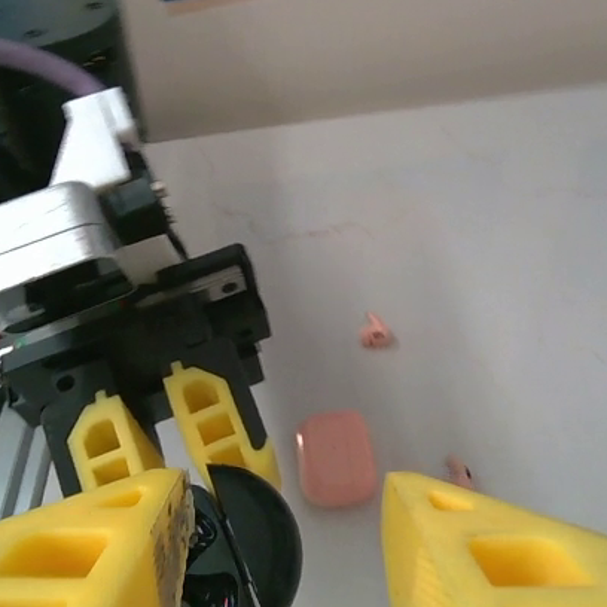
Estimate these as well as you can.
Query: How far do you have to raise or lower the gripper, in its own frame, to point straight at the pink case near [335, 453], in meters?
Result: 0.170 meters down
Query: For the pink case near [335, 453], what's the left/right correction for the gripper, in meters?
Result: 0.031 meters right
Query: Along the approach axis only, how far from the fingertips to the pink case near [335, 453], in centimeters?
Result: 19.7 centimeters
